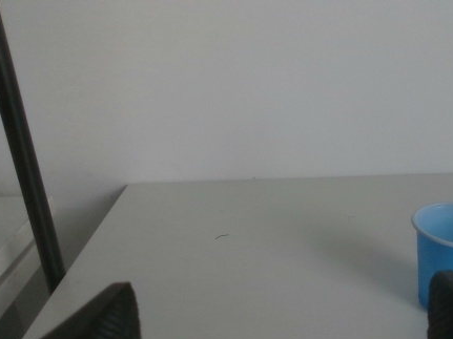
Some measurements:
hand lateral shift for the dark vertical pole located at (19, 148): 8in to the left
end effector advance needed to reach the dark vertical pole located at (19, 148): 11in
